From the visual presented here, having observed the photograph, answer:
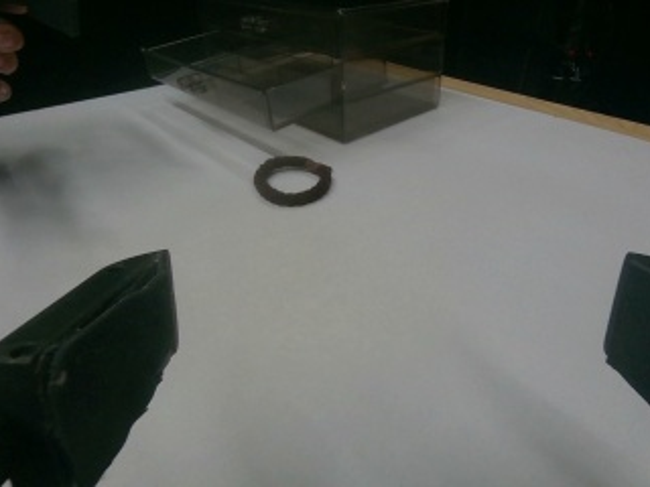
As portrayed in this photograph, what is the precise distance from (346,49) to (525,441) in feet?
0.982

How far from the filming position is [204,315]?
0.731 feet

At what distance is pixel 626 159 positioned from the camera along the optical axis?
334mm

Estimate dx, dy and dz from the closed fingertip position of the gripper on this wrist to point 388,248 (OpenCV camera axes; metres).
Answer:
(0.024, -0.003, 0.147)

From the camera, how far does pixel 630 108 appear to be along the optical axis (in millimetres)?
1650

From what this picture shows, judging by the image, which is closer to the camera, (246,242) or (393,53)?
(246,242)

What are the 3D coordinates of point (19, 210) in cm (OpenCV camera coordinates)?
(-21.8, -2.4, 32.3)

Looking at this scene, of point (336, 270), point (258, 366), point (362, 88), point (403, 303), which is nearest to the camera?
point (258, 366)

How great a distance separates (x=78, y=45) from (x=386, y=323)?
1.815ft

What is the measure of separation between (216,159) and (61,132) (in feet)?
0.607

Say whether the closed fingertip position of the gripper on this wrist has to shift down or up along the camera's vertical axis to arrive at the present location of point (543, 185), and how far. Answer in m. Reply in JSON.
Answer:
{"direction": "up", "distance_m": 0.048}

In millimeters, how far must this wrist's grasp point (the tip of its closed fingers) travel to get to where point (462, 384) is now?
96

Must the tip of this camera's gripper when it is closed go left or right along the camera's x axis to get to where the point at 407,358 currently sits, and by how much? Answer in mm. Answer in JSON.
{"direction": "right", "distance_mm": 22}

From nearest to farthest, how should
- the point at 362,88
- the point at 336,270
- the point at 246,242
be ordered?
the point at 336,270 → the point at 246,242 → the point at 362,88

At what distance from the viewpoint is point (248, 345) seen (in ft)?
0.673

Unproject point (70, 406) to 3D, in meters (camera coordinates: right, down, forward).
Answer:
(-0.036, 0.023, 0.063)

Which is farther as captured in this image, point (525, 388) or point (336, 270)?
point (336, 270)

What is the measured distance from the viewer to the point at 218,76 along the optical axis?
0.352 meters

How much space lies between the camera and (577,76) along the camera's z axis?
5.680ft

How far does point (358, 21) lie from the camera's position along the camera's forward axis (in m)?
0.341

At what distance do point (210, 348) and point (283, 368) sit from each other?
0.037 meters

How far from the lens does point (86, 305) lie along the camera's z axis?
0.233 ft

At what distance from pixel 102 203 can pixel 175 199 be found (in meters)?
0.052

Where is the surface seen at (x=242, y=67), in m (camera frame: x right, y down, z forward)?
(-0.083, -0.178, 0.450)

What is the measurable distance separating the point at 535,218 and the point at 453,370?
140 millimetres

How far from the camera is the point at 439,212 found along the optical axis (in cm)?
28.9

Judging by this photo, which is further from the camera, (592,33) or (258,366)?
(592,33)
